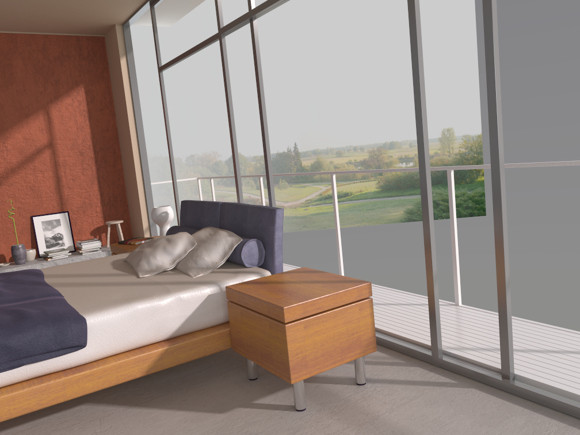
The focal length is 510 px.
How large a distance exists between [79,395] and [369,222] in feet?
70.4

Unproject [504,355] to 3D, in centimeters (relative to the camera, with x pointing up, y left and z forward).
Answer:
(-69, -108, 256)

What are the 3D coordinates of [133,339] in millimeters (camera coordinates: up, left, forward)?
(-662, 849, 2763)

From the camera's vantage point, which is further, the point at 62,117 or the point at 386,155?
the point at 386,155

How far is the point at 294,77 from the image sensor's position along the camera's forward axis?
2297 centimetres

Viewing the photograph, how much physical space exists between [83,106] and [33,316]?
504cm

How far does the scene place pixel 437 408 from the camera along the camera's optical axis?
2.46 metres

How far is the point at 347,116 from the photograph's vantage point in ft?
75.3

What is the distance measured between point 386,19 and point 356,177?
6962 mm

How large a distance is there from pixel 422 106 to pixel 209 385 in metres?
1.98

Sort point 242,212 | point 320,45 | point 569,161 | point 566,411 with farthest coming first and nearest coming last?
point 320,45 → point 242,212 → point 569,161 → point 566,411

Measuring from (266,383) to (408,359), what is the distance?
2.83 feet

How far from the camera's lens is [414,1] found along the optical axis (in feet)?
8.69

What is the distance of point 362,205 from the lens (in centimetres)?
2342

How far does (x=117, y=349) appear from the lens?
8.94 ft

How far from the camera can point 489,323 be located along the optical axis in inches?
129

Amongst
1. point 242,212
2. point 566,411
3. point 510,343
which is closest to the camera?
point 566,411

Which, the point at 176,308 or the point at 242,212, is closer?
the point at 176,308

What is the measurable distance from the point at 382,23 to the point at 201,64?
8266mm

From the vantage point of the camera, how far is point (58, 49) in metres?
6.74

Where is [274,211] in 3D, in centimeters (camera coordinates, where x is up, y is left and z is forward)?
(4, 10, 335)

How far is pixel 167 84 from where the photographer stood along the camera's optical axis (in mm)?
23632

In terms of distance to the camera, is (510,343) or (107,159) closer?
(510,343)
